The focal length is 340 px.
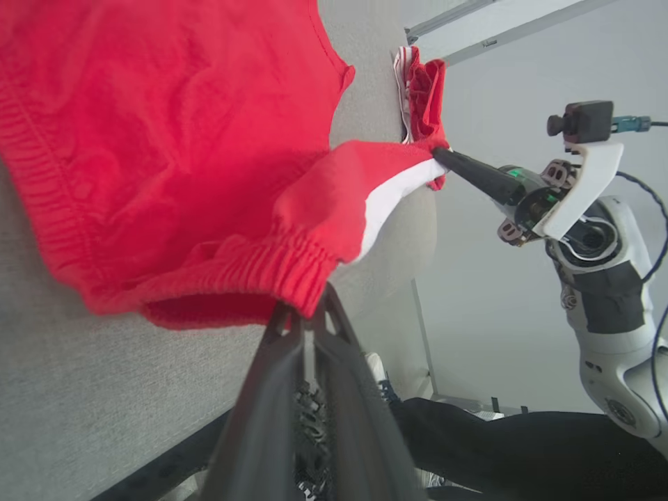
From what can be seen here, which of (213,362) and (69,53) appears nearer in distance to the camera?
(69,53)

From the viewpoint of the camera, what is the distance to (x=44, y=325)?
0.139m

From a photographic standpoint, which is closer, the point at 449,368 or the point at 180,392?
the point at 180,392

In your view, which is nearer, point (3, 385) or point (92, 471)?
point (3, 385)

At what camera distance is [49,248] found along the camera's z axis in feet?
0.427

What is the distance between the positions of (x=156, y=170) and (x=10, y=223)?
0.210 ft

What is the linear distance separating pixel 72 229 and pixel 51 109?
0.049 m

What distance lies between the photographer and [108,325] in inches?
6.45

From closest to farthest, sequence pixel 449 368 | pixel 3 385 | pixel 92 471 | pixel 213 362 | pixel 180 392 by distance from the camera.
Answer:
pixel 3 385 → pixel 92 471 → pixel 180 392 → pixel 213 362 → pixel 449 368

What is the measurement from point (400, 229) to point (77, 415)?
1.548ft

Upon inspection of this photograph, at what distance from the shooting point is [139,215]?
0.514ft

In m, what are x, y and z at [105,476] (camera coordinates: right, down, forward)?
(-0.112, 0.111, 0.152)

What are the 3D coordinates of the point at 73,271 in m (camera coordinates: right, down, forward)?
(-0.109, 0.009, 0.134)

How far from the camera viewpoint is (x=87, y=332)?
15.5cm

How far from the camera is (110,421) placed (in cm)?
15.9

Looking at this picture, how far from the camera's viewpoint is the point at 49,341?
14.0cm

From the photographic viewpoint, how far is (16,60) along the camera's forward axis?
0.399 ft

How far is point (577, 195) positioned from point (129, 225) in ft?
1.013

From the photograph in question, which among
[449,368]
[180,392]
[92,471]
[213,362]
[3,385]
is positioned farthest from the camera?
[449,368]

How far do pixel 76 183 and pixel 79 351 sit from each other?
0.079 m

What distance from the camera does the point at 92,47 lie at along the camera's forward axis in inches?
5.60

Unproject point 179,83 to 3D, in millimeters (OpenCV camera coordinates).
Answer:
(-82, -89, 179)

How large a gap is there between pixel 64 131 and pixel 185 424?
16.8cm
